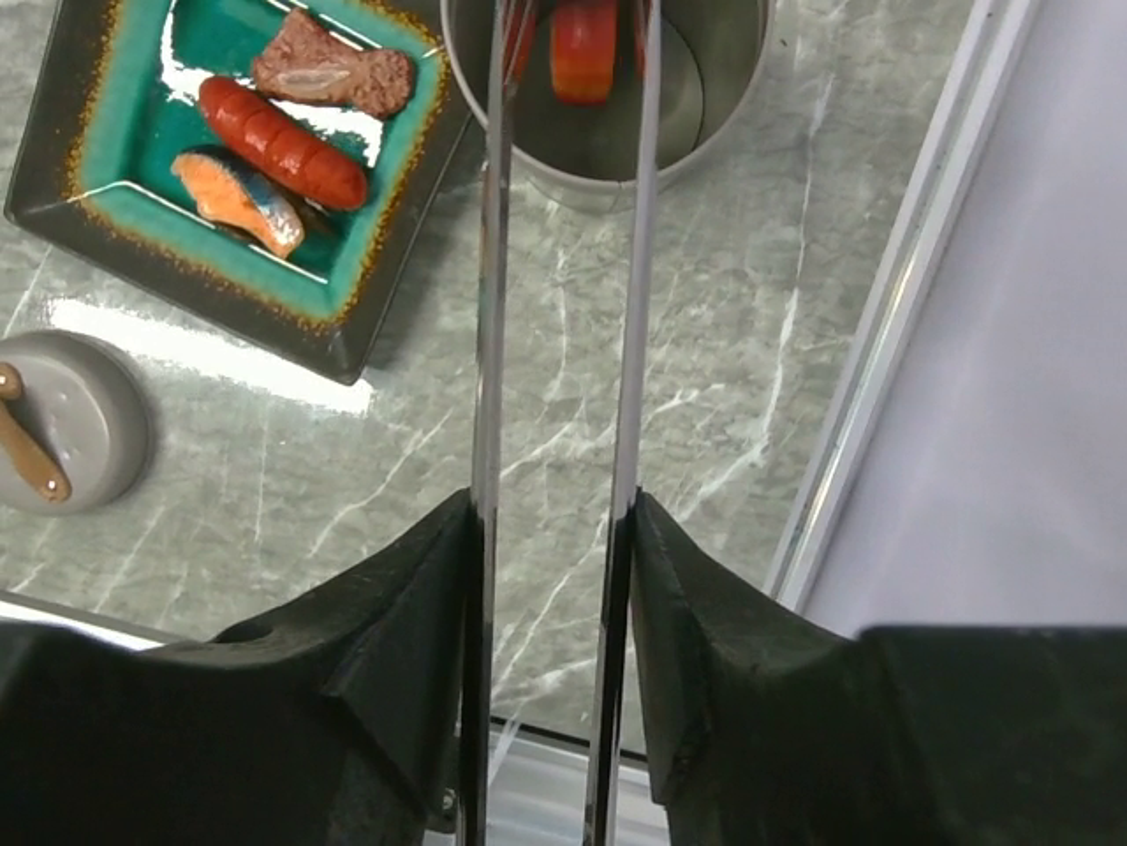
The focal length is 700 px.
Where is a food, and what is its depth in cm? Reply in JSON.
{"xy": [303, 66], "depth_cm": 34.4}
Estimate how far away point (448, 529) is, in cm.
11.8
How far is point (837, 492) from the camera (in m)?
0.414
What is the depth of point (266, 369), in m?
0.401
